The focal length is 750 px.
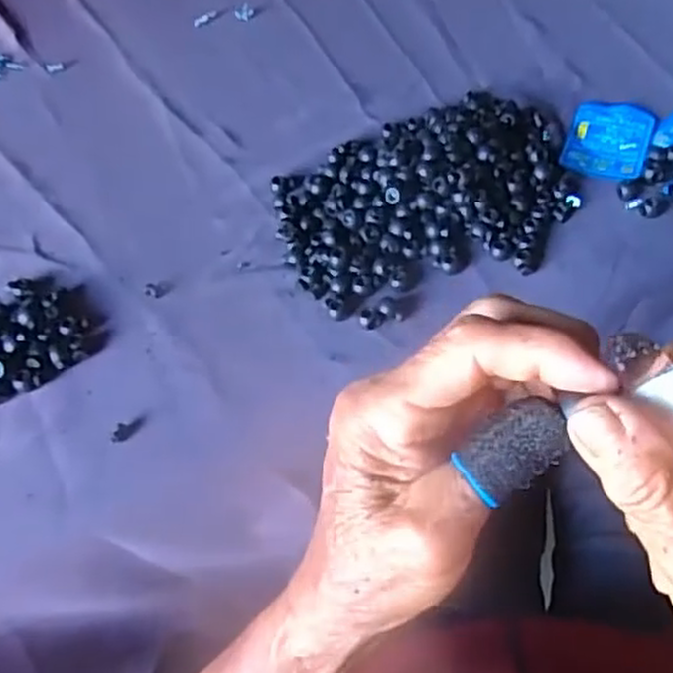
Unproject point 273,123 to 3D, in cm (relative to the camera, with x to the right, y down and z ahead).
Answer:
(-5.2, -18.7, 68.5)

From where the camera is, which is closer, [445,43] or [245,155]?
[245,155]

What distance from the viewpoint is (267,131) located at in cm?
67.8

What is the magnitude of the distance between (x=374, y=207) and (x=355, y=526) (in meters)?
0.377

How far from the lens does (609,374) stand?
19.6 cm

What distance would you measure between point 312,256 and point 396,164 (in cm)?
9.8

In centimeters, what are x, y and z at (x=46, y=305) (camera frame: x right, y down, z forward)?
(-20.2, -2.1, 56.4)

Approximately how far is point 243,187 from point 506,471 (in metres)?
0.468

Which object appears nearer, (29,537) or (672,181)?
(29,537)

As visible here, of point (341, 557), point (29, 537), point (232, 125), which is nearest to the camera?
point (341, 557)

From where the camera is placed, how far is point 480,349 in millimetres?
206

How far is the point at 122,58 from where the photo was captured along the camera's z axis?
0.789 m

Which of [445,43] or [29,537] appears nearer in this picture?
[29,537]

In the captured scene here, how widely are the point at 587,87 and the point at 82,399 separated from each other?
0.492 meters

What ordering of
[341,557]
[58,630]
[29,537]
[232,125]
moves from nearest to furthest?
[341,557]
[29,537]
[58,630]
[232,125]

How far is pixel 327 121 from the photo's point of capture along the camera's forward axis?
0.681 meters

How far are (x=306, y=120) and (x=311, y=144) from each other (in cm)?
3.6

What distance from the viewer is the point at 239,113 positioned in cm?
70.2

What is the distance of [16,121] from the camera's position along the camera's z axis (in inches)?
29.07

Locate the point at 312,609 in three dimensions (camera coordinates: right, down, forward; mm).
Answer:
(-7, 88, 241)

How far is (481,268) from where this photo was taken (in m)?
0.537

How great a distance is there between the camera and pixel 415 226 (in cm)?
55.5

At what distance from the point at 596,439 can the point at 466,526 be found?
0.153 feet
